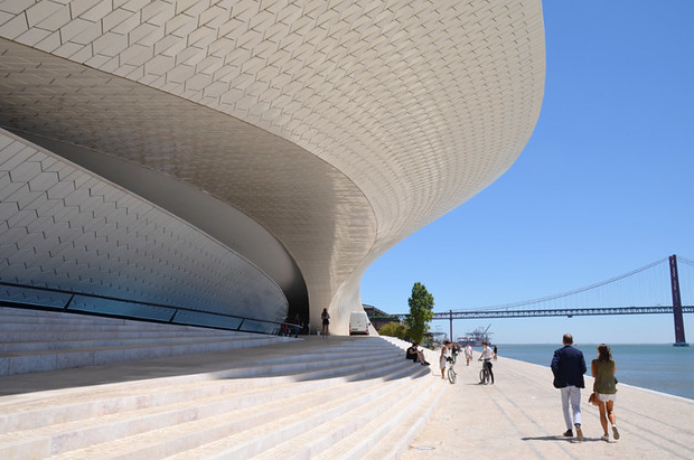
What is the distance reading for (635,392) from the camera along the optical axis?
40.1 ft

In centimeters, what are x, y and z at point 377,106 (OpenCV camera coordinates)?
(68, -272, 1259)

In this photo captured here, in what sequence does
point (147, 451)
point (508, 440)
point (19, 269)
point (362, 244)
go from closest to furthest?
point (147, 451) → point (508, 440) → point (19, 269) → point (362, 244)

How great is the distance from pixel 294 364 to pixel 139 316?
814 cm

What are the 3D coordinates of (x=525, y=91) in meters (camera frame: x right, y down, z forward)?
(5.02, -3.90, 16.01)

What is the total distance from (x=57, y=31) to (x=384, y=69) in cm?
605

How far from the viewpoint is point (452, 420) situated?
8.66 metres

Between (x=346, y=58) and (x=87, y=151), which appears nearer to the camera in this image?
(x=346, y=58)

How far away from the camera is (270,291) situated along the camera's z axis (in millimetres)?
22226

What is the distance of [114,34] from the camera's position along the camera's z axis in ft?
24.4

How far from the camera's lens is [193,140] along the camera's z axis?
1271cm

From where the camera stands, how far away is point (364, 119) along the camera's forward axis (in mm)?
12824

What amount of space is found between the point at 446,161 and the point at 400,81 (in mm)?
7427

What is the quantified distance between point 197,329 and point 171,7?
623 cm

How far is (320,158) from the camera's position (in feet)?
45.5

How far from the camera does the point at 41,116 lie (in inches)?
431

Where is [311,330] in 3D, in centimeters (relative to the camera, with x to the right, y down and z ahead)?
(-181, 517, 2923)

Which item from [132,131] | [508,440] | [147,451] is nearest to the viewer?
[147,451]

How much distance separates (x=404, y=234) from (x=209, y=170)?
1827 cm

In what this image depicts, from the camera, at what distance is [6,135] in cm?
788

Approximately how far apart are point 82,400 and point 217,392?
171cm

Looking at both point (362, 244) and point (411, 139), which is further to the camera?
point (362, 244)

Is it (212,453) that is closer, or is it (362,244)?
(212,453)
